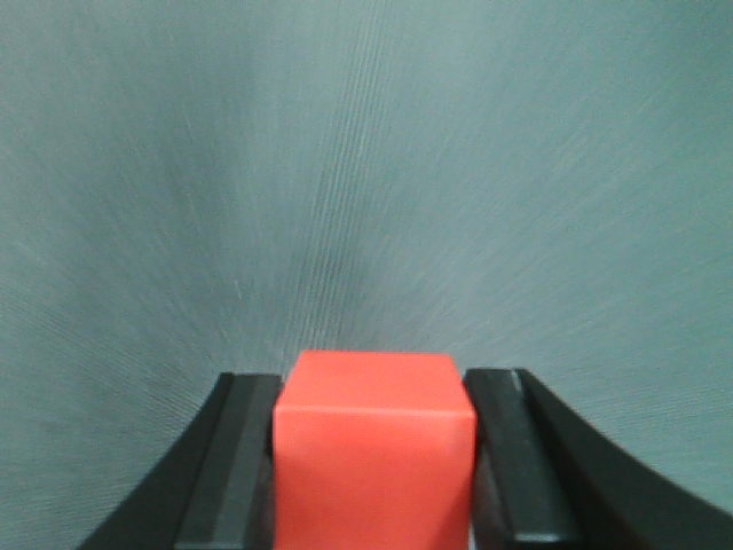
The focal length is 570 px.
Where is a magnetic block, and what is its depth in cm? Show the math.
Pixel: (375, 429)
Endpoints: (274, 450), (474, 450)
Span in the image = 474 - 274 = 200 px
Actual span ~ 3.3 cm
Distance from the camera = focal length * actual span / span in the image = 570 * 3.3 / 200 = 9.4 cm
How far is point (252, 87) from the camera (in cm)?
23.1
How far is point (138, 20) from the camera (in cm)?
22.8
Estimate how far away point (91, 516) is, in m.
0.195
